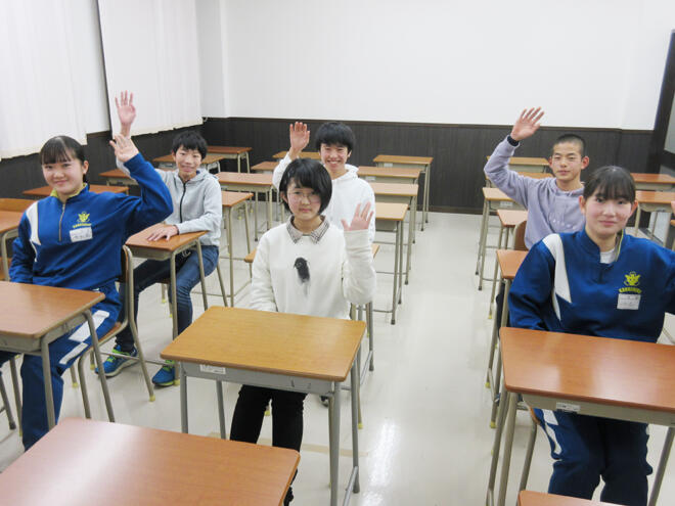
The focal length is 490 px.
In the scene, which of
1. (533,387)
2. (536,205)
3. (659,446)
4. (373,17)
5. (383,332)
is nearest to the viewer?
(533,387)

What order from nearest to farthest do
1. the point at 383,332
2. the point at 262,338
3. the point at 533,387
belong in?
the point at 533,387
the point at 262,338
the point at 383,332

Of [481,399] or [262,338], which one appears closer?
[262,338]

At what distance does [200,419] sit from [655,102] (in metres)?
5.56

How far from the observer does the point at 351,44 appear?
588 centimetres

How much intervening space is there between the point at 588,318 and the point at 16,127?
3807mm

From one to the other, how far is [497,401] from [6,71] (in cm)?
373

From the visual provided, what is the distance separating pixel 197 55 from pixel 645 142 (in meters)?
5.29

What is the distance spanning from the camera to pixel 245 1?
19.8 ft

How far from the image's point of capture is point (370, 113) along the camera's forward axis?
6070 millimetres

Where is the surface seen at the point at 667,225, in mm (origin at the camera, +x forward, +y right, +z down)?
(4898, 3275, -274)

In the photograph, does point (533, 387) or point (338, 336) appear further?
point (338, 336)

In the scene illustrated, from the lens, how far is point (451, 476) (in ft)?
6.06

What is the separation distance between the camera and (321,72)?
6051mm

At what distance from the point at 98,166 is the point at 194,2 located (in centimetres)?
257

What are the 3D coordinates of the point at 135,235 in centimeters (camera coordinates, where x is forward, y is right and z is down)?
(247, -101, -9)

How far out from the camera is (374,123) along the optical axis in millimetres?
6074

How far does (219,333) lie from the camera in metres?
1.46

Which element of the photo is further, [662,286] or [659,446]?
[659,446]

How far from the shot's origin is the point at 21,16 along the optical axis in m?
3.46

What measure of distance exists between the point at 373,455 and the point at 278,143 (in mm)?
5110

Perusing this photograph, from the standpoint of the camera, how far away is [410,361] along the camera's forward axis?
269 centimetres

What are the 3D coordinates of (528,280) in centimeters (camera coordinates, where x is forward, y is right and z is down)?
(160, 62, 9)
